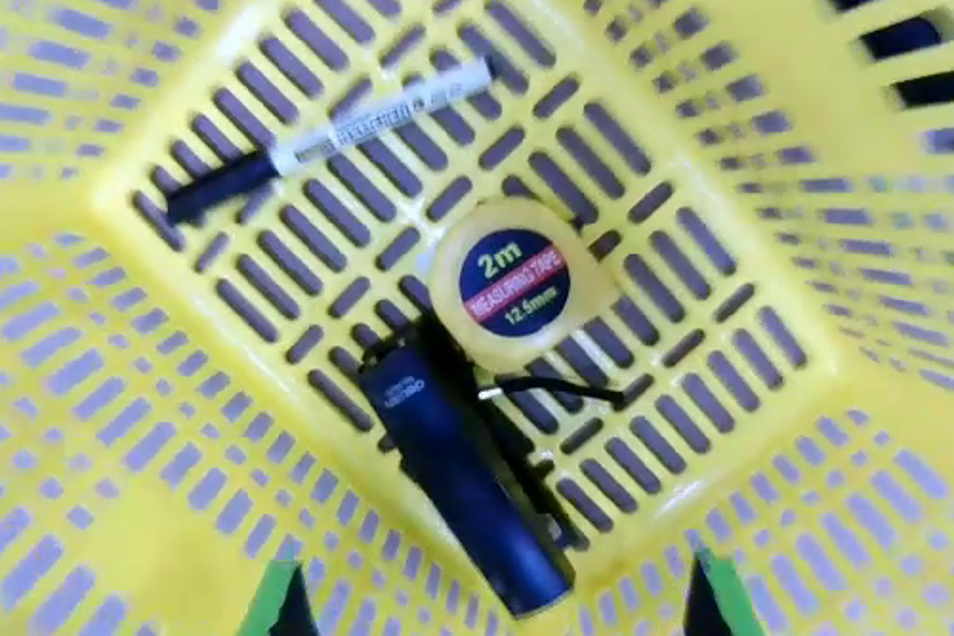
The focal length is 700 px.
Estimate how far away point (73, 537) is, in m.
0.162
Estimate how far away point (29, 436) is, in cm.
17.0
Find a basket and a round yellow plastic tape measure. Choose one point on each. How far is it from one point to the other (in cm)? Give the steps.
Basket: pixel (808, 107), depth ≈ 15.5 cm
Round yellow plastic tape measure: pixel (516, 283), depth ≈ 24.5 cm
Gap across the image ≈ 8.0 cm
Depth gap = 24.5 - 15.5 = 9.0 cm
Distance = sqrt(gap across the image^2 + depth gap^2) = sqrt(8.0^2 + 9.0^2) = 12.0 cm
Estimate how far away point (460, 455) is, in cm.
24.3
